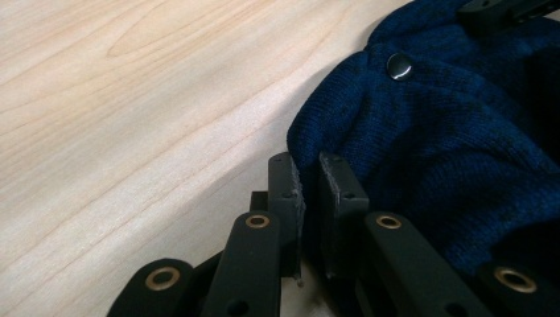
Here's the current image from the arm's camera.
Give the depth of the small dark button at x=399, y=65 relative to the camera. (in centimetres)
11.4 centimetres

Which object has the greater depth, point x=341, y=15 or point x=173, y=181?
point x=341, y=15

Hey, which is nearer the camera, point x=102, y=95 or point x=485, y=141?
point x=485, y=141

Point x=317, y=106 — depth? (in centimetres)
9.8 centimetres

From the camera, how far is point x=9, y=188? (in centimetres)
10.3 centimetres

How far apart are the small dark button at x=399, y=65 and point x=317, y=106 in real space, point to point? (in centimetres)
4.3 centimetres

